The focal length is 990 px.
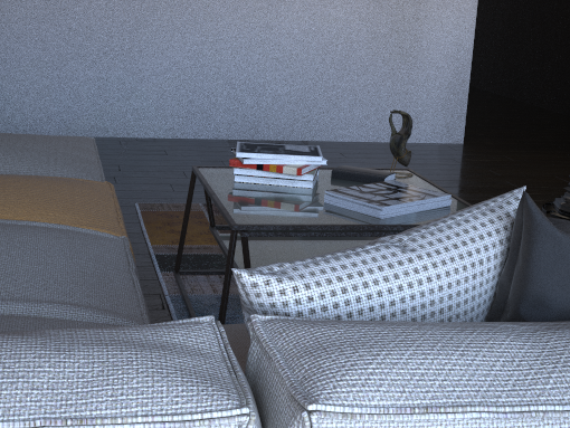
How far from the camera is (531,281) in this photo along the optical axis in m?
1.33

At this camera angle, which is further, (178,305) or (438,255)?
(178,305)

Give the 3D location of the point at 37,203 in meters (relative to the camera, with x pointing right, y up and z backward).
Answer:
(-0.67, 0.03, -2.64)

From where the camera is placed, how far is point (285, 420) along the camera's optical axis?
39.5 inches

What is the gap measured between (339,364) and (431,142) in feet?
18.4

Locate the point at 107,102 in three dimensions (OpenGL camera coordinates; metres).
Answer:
(-1.08, 0.68, -5.97)

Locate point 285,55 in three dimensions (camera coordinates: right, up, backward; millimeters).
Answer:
(2, 986, -6148)

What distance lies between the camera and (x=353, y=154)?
5.93 metres

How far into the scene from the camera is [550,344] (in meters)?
1.14

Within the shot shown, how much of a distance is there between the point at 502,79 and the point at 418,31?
10.9 ft

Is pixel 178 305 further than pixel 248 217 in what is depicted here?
Yes

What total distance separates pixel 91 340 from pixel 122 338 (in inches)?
1.4

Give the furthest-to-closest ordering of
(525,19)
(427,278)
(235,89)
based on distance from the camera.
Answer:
(525,19), (235,89), (427,278)

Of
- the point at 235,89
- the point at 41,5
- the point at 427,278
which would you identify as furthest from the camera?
the point at 235,89

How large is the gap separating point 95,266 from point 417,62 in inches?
176

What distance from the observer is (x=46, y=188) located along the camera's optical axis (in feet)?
9.31

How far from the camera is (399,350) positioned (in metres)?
1.06

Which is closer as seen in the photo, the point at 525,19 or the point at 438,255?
the point at 438,255

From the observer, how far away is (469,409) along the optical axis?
3.30 feet

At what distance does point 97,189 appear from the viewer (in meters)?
3.01

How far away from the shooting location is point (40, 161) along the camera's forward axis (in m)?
3.33

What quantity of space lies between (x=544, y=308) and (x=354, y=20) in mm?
5039

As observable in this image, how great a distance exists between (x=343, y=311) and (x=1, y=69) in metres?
4.95
